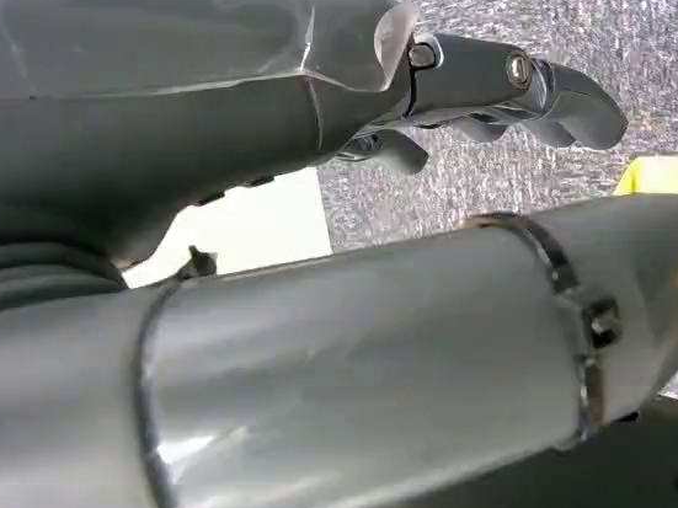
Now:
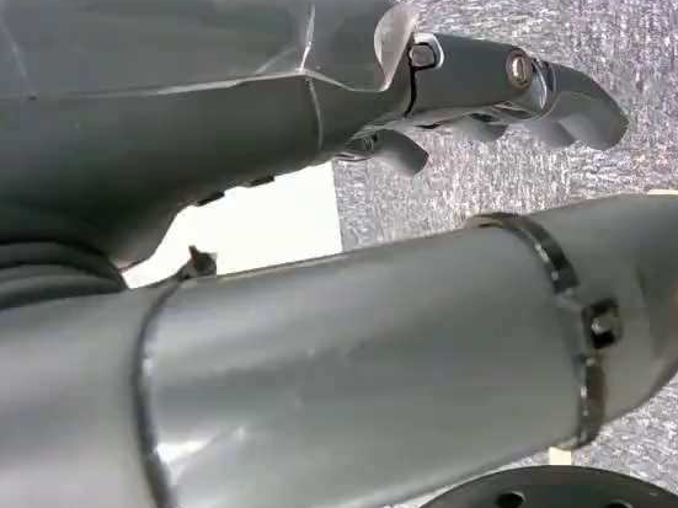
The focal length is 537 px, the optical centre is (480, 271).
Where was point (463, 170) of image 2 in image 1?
[447, 155]
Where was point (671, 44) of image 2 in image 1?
[648, 8]
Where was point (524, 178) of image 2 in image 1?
[509, 158]
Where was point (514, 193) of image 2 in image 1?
[501, 174]
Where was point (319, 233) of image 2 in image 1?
[304, 229]
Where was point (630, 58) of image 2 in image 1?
[608, 26]
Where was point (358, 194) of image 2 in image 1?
[344, 190]
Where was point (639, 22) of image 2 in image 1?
out of view
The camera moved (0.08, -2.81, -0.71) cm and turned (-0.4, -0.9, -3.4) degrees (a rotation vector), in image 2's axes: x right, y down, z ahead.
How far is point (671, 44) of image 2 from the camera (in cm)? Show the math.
In image 1: (648, 8)
Lens distortion: small
Corrected for the turn = (648, 8) rotated by (0.4, 0.9, 3.4) degrees = (673, 13)
Parallax in y = 13 - 44 = -31 px
Pixels from centre = 13 - 271 = -258 px
Depth = (focal length · move down - pixels from centre · move ahead) / parallax = (537 · (-2.81) - (-258) · (-0.71)) / (-31) = (-1508.97 - 183.18) / (-31) = -1692.15 / (-31) = 54.6 cm
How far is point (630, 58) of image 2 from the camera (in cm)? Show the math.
In image 1: (608, 26)
Lens distortion: small
Corrected for the turn = (608, 26) rotated by (0.4, 0.9, 3.4) degrees = (632, 29)
Parallax in y = 29 - 58 = -29 px
Pixels from centre = 29 - 271 = -242 px
Depth = (focal length · move down - pixels from centre · move ahead) / parallax = (537 · (-2.81) - (-242) · (-0.71)) / (-29) = (-1508.97 - 171.82) / (-29) = -1680.79 / (-29) = 58.0 cm
